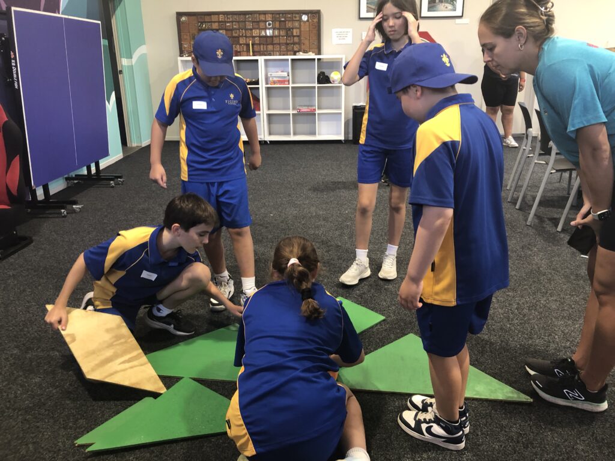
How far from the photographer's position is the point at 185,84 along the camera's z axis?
2.10 m

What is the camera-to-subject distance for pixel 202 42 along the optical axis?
1.99 metres

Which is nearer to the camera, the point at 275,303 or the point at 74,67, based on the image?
the point at 275,303

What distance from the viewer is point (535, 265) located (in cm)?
281

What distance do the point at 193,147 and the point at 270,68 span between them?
17.0 feet

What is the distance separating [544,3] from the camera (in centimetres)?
132

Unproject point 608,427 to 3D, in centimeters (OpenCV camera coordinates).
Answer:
(99, 65, 157)

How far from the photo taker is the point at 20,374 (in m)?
1.85

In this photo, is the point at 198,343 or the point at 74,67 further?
the point at 74,67

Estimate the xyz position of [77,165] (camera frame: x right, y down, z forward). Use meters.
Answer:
(-2.11, -0.60, 4.38)

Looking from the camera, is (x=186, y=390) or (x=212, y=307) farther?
(x=212, y=307)

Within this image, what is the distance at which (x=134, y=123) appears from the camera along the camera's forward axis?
22.3ft

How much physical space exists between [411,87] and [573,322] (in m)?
1.56

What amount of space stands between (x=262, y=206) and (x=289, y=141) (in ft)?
11.2

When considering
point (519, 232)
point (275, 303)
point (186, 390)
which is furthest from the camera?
point (519, 232)

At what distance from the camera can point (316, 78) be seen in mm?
6938

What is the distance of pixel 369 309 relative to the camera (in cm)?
233

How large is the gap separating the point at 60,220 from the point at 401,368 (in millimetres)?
3011

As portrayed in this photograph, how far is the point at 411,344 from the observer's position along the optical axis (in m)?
2.03

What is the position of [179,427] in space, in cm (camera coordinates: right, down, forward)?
(-41, 64, 154)

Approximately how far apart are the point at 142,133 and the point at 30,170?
3.40 meters

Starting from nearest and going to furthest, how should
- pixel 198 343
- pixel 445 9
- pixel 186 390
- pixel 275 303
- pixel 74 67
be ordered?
pixel 275 303, pixel 186 390, pixel 198 343, pixel 74 67, pixel 445 9

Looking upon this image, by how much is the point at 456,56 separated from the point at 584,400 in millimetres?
6358
